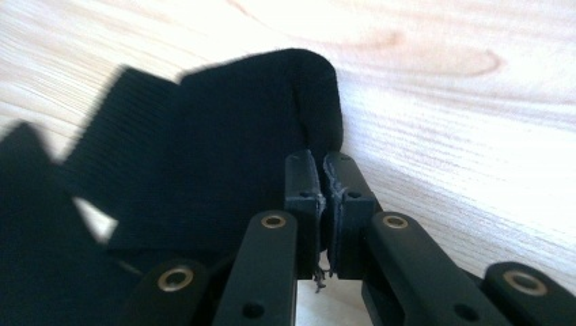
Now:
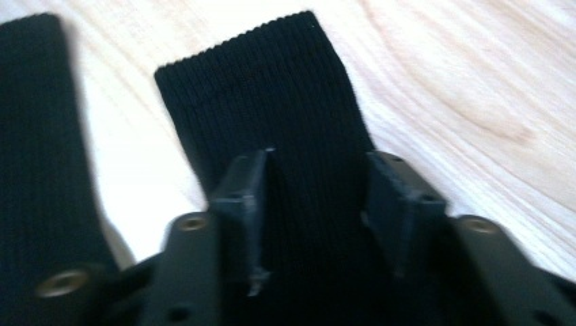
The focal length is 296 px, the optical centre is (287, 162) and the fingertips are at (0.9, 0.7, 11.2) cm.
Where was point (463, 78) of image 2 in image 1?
[331, 17]
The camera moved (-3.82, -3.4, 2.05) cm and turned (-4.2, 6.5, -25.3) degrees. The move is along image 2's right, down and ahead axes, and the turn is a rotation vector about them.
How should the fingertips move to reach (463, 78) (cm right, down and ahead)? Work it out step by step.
Same point in image 1: (331, 17)
Lens distortion: small
Without the rotation = (331, 17) rotated by (4.2, -6.5, 25.3) degrees = (362, 20)
Parallax in x = 362 - 463 = -101 px
Pixels from centre = 362 - 287 = 75 px
Depth = (focal length · move right - pixels from centre · move ahead) / parallax = (296 · (-3.82) - 75 · 2.05) / (-101) = (-1130.72 - 153.75) / (-101) = -1284.47 / (-101) = 12.7 cm
Right of the camera = (x - centre x) · depth / focal length = (463 - 287) · 12.7 / 296 = 7.6 cm
Down from the camera = (y - centre y) · depth / focal length = (78 - 162) · 12.7 / 296 = -3.6 cm
From the fingertips = (right, down, depth) - fingertips = (7.6, -3.6, 12.7) - (0.9, 0.7, 11.2) = (6.7, -4.3, 1.5) cm
Is that point where the fingertips would close? no
